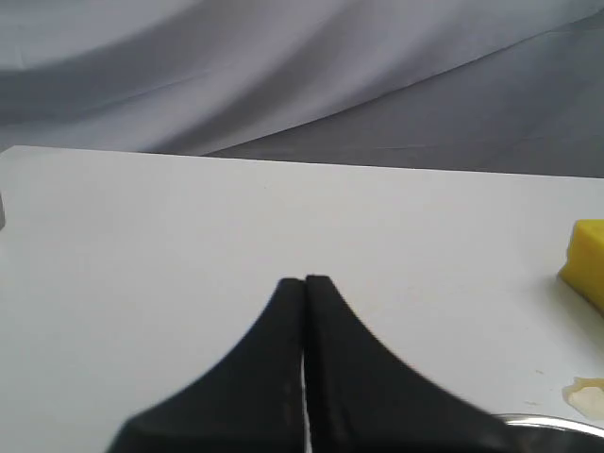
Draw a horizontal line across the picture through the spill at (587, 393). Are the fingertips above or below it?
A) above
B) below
A) above
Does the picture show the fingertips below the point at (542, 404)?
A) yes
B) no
B) no
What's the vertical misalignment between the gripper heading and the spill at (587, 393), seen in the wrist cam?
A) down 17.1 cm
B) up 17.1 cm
A) down 17.1 cm
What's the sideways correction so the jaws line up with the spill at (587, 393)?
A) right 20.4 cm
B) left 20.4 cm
A) right 20.4 cm
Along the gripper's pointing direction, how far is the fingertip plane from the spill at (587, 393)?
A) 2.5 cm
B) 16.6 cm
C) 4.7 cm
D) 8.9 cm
B) 16.6 cm
